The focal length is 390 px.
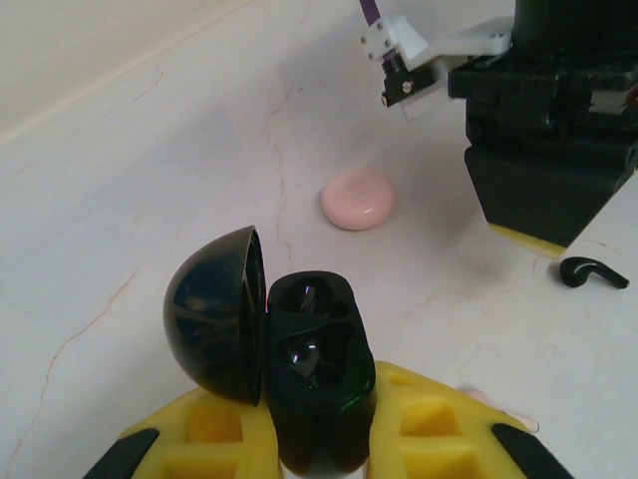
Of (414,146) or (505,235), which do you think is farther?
(414,146)

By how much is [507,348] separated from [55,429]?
0.243 metres

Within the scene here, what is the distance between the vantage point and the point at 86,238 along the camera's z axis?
0.302m

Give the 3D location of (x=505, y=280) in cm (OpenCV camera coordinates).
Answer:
(10.5, 2.4, 22.1)

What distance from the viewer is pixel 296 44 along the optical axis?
0.447 metres

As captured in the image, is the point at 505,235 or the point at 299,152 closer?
the point at 505,235

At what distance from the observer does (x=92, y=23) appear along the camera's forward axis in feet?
1.496

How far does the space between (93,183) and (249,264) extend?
0.325 meters

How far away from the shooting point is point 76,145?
39.1 centimetres

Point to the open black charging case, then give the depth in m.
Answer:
(317, 349), 0.079 m

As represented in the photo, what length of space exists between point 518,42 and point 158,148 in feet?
1.017

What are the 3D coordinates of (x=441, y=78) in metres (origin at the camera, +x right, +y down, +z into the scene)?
(0.060, -0.079, 0.191)

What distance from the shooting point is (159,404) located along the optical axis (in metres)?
0.209

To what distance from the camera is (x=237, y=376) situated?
0.204ft

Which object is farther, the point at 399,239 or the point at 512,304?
the point at 399,239

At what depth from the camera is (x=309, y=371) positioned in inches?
2.97

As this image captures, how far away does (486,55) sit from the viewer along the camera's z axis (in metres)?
0.162

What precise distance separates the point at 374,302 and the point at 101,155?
0.304m
